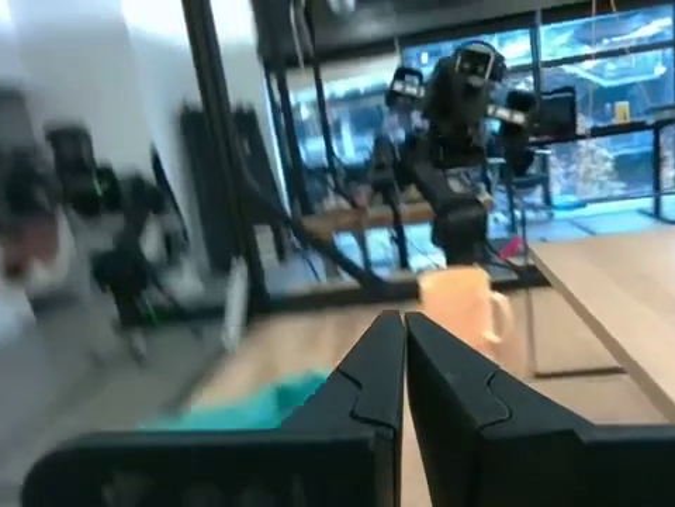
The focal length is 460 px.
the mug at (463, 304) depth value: 549 millimetres
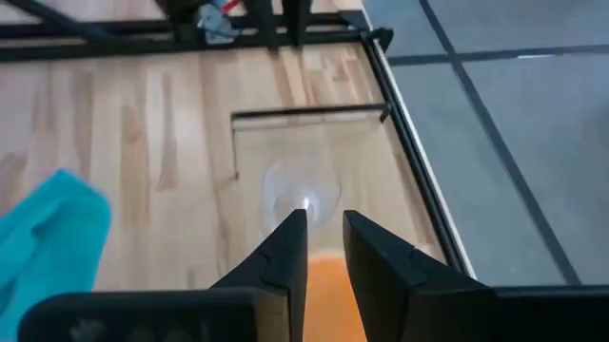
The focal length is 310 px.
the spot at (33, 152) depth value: 482 millimetres
